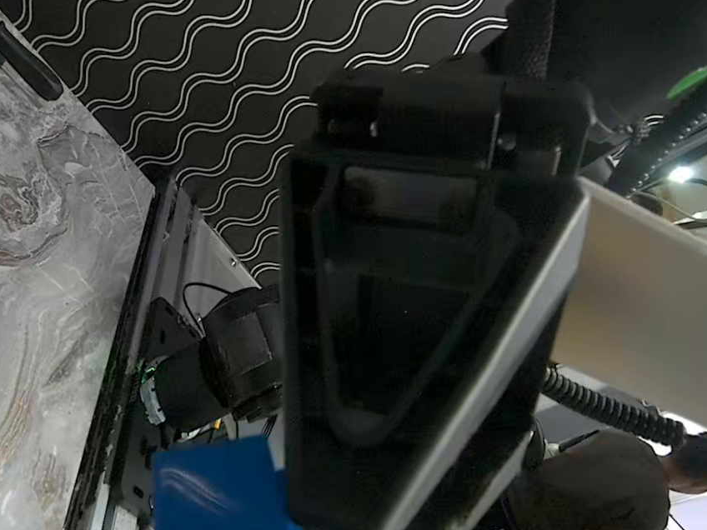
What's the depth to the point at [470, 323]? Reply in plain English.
The camera is separated from the point at [470, 323] by 0.114 m.
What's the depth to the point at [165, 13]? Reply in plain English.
The camera is separated from the point at [165, 13] by 0.573 m.
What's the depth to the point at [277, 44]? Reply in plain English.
The camera is separated from the point at [277, 44] by 0.603 m.
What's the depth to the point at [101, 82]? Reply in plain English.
The camera is separated from the point at [101, 82] by 0.609 m.
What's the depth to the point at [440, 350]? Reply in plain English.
The camera is separated from the point at [440, 350] by 0.112 m.
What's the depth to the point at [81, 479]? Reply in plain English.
The camera is separated from the point at [81, 479] by 0.358 m.
